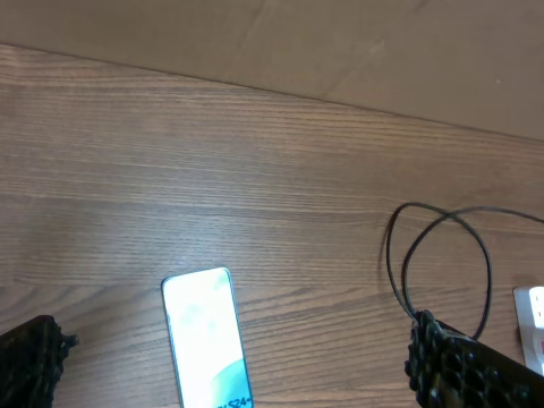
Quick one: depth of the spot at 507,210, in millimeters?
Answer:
631 millimetres.
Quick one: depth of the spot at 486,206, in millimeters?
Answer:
615 millimetres.
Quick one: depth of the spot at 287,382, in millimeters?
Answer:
426 millimetres.
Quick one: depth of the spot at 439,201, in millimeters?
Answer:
576 millimetres.
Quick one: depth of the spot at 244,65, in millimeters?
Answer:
435 millimetres.
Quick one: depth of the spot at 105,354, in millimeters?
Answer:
355 millimetres.
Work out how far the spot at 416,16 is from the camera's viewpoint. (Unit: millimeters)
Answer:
374 millimetres.
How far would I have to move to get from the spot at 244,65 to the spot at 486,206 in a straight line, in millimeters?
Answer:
448 millimetres.
